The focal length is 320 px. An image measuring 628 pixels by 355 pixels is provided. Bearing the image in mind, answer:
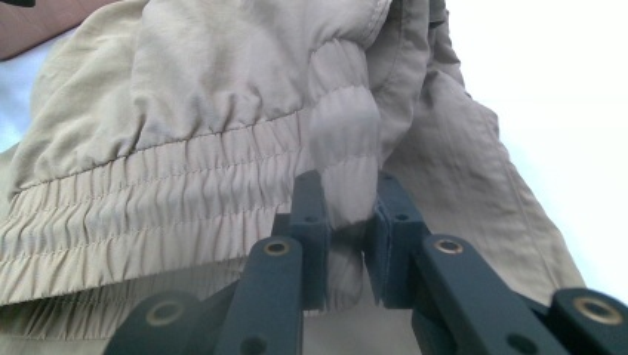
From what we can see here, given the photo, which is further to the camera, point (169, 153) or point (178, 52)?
point (178, 52)

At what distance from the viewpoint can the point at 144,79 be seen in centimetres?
17.9

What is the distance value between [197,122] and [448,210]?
131 mm

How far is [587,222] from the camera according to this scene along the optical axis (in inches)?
5.72

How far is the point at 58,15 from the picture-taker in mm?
311

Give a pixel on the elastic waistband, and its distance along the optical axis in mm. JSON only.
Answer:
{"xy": [184, 184], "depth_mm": 140}

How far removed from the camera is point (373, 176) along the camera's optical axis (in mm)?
89

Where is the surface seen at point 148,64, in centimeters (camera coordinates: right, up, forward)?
(-9.3, 6.4, 18.1)

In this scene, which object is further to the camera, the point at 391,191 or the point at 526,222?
the point at 526,222

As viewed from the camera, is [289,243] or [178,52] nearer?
[289,243]

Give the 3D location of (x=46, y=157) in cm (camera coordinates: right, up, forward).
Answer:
(-14.2, 1.0, 17.0)

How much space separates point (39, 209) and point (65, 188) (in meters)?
0.016

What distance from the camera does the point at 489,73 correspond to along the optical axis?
205 millimetres

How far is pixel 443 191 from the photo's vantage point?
15.9 cm

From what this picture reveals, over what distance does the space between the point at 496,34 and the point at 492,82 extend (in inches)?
1.99

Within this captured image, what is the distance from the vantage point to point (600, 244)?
139mm

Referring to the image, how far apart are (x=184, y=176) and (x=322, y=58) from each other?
0.086 metres

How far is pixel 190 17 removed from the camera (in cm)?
18.8
